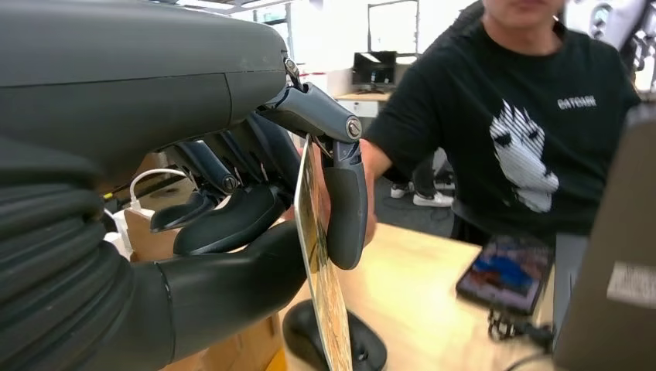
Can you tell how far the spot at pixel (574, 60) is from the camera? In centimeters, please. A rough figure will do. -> That's 49 centimeters.
